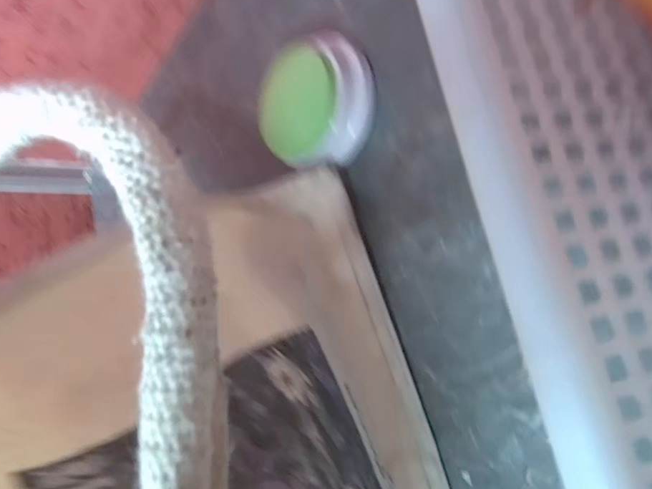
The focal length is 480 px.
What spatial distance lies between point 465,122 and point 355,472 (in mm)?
182

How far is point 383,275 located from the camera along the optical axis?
33.4 cm

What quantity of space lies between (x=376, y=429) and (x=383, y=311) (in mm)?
67

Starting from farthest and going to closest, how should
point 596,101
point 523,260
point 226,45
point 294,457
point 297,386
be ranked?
1. point 226,45
2. point 297,386
3. point 294,457
4. point 596,101
5. point 523,260

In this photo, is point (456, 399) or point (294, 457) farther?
point (456, 399)

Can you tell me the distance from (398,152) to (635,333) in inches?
7.05

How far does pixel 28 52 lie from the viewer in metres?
0.49

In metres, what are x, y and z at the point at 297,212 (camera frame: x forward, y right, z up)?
(0.326, -0.021, 0.020)

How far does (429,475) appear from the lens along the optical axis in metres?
0.31

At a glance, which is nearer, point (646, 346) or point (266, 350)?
point (646, 346)

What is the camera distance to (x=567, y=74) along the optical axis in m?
0.19

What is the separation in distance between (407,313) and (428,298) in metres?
0.02

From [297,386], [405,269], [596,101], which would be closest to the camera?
[596,101]

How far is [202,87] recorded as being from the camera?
19.01 inches

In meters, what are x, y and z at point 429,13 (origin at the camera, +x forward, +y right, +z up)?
(0.184, 0.033, 0.074)

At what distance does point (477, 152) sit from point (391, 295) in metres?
0.17

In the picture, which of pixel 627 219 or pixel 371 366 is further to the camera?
pixel 371 366

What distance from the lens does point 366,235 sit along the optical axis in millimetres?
343

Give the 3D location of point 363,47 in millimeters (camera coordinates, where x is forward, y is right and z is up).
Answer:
(339, 21, 121)

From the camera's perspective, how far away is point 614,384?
16.0 centimetres

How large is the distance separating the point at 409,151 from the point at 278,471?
0.622 ft

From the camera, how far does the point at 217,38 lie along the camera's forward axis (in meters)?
0.46

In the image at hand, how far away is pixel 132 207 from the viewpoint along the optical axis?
2.97 inches
